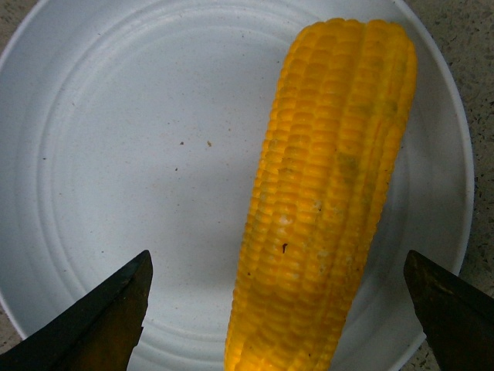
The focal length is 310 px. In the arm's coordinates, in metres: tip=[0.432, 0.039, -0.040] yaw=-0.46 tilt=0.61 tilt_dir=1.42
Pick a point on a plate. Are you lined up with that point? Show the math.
Plate: at (136, 102)
Spot straight below the gripper: (272, 257)
Gap right in the picture ≈ -0.074 m
Gap up in the picture ≈ 0.067 m
Picture right, in the arm's axes = (cos(yaw), sin(yaw)) = (cos(-0.46), sin(-0.46)) = (0.896, -0.444)
Picture up, in the arm's axes = (-sin(yaw), cos(yaw)) = (0.444, 0.896)
Move = gap right × picture right + gap up × picture up = -0.074 × (0.896, -0.444) + 0.067 × (0.444, 0.896) = (-0.037, 0.093) m
New position = tip + move = (0.432, 0.039) + (-0.037, 0.093) = (0.395, 0.132) m
Distance to move = √((-0.037)² + 0.093²) = 0.100 m
Lined up (within 0.02 m)? 0.100 ≥ 0.02, so no
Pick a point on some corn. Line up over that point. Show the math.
Corn: at (338, 119)
Spot straight below the gripper: (272, 257)
Gap right in the picture ≈ 0.021 m
Gap up in the picture ≈ 0.044 m
Picture right, in the arm's axes = (cos(yaw), sin(yaw)) = (cos(-0.46), sin(-0.46)) = (0.896, -0.444)
Picture up, in the arm's axes = (-sin(yaw), cos(yaw)) = (0.444, 0.896)
Move = gap right × picture right + gap up × picture up = 0.021 × (0.896, -0.444) + 0.044 × (0.444, 0.896) = (0.038, 0.030) m
New position = tip + move = (0.432, 0.039) + (0.038, 0.030) = (0.470, 0.069) m
Distance to move = √(0.038² + 0.030²) = 0.048 m
Lined up before the move (within 0.02 m)? 0.048 ≥ 0.02, so no
